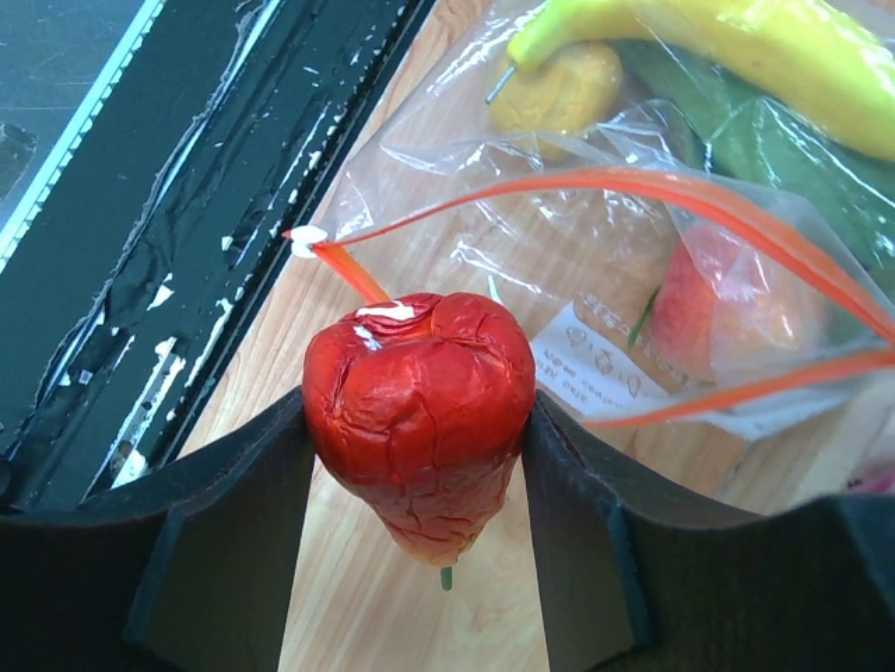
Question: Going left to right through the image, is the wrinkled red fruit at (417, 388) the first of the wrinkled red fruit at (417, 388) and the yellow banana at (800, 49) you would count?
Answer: yes

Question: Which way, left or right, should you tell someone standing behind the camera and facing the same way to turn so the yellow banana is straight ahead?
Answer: right

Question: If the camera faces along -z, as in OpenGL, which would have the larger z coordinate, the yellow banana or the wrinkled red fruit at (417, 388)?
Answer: the wrinkled red fruit

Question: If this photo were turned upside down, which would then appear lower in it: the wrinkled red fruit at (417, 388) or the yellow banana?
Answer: the yellow banana

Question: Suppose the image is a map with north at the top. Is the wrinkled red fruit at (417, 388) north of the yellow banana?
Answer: no

